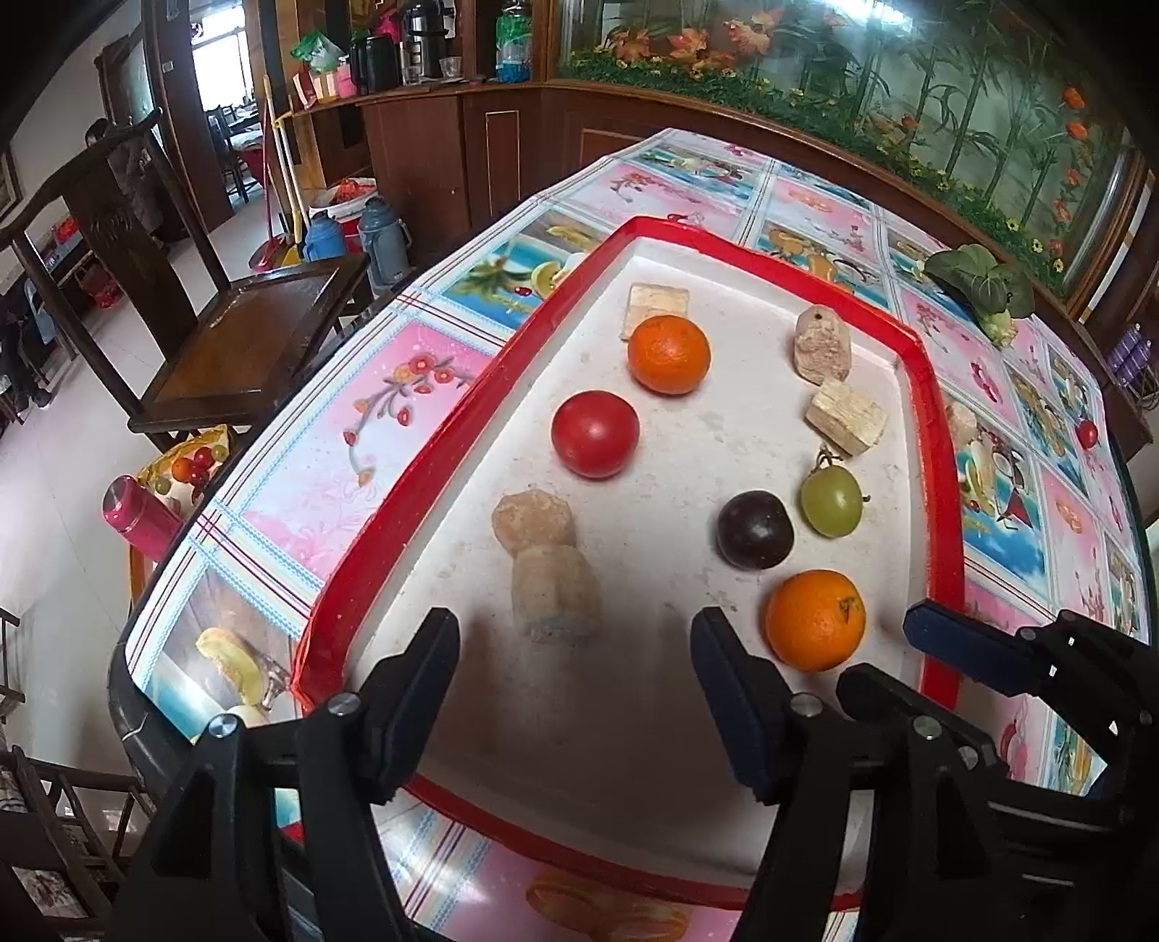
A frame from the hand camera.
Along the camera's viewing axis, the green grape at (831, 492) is 5.7 in out.
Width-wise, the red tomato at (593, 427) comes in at 1.2 in.
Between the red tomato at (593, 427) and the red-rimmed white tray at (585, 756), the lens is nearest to the red-rimmed white tray.
